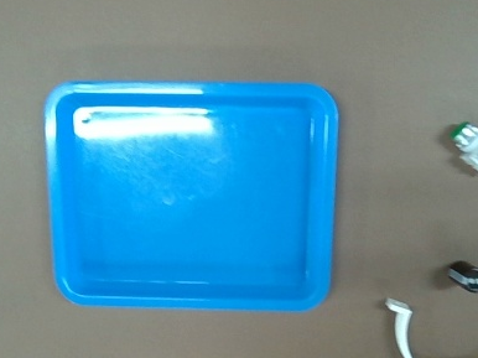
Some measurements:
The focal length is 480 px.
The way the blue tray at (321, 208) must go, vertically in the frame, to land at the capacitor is down.
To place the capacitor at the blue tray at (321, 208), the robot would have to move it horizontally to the left in the image.
